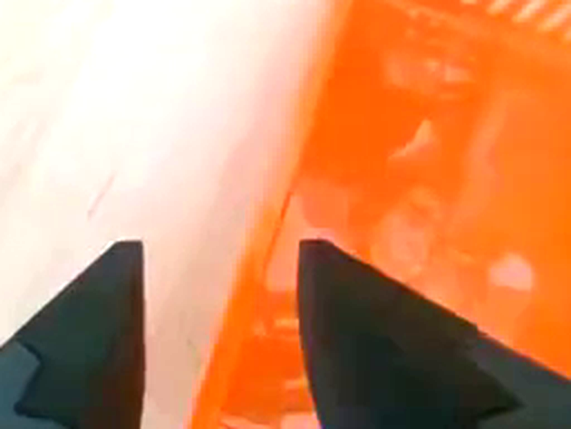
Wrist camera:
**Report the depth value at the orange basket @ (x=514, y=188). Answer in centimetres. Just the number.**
20.4

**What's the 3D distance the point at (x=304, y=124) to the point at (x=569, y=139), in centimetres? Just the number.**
10.1

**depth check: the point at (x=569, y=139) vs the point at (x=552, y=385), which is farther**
point at (x=569, y=139)

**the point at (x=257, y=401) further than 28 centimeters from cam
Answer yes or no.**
No.

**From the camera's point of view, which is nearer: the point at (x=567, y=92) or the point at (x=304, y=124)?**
point at (x=304, y=124)

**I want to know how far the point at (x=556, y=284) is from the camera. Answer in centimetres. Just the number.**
20.5

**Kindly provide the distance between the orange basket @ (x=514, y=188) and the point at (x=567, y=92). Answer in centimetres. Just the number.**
3.2

